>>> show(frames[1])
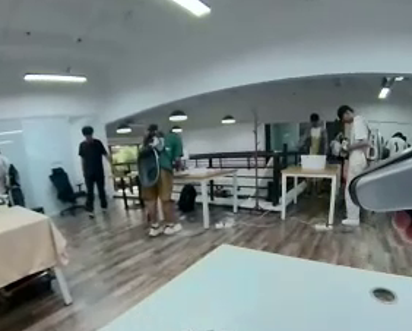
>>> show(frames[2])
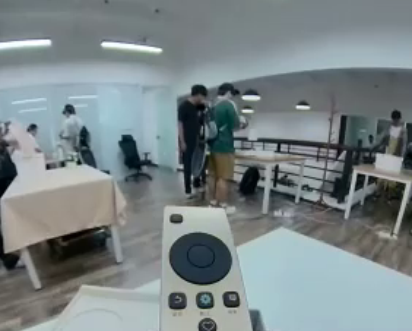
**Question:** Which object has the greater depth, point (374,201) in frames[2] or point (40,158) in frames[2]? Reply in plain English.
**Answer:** I'd go with point (374,201) in frames[2].

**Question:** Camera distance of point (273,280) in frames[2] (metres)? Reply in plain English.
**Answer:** Looks like 0.39 metres.

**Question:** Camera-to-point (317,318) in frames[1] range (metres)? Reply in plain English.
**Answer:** Roughly 0.32 metres.

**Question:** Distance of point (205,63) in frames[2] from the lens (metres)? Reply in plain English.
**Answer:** Looks like 5.33 metres.

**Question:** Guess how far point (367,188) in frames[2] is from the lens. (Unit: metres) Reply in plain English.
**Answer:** I'd estimate 3.75 metres.

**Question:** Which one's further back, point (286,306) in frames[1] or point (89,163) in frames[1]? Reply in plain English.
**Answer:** Point (89,163) in frames[1] is more distant.

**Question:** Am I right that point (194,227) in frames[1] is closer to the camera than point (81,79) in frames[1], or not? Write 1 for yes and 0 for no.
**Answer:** 1

